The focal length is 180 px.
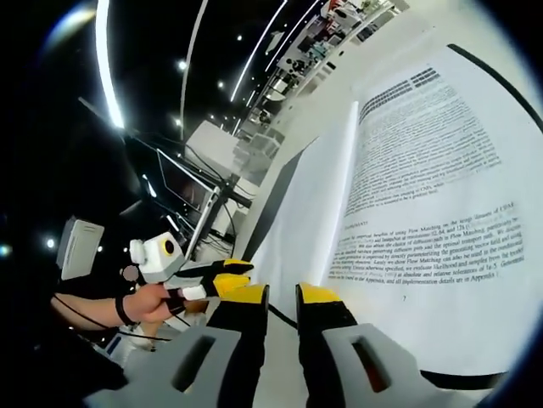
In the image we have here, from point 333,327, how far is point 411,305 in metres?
0.040

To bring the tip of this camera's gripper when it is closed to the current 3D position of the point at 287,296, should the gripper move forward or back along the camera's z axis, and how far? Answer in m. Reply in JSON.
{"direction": "forward", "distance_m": 0.033}

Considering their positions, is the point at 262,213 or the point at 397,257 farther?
the point at 262,213

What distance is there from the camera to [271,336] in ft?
0.500

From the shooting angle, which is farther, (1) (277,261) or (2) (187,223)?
(2) (187,223)

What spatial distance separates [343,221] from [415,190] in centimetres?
6.7

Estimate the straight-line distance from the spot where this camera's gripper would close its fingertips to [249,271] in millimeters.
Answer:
172

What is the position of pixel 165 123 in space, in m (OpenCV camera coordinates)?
(-2.461, -1.833, 3.014)

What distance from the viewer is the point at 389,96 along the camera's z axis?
15.3 centimetres

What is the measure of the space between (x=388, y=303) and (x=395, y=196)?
6.9 centimetres

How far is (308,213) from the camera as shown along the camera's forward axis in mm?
215

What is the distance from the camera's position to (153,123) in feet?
8.856

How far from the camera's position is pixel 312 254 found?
0.161m

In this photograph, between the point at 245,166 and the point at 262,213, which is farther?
the point at 245,166

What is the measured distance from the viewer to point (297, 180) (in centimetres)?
32.3

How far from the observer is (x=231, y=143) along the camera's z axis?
4.382 metres

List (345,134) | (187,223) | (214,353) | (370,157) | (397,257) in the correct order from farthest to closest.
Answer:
(187,223), (345,134), (370,157), (397,257), (214,353)

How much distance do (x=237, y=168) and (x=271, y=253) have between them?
4.257 meters

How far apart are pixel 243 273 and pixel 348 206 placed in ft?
0.683

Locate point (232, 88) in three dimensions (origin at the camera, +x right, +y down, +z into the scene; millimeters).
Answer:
(-1313, -3452, 4250)

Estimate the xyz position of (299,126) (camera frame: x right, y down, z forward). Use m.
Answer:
(0.080, -0.313, 0.633)

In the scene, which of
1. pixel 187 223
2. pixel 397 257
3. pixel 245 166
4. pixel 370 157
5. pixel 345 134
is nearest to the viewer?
pixel 397 257

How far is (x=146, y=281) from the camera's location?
0.213 meters

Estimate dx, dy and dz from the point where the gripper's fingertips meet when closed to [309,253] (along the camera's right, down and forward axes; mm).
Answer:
(26, -18, 42)

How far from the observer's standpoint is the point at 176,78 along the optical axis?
2.281 metres

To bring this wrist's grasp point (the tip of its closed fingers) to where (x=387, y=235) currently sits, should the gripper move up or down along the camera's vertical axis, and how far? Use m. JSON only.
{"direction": "up", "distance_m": 0.045}
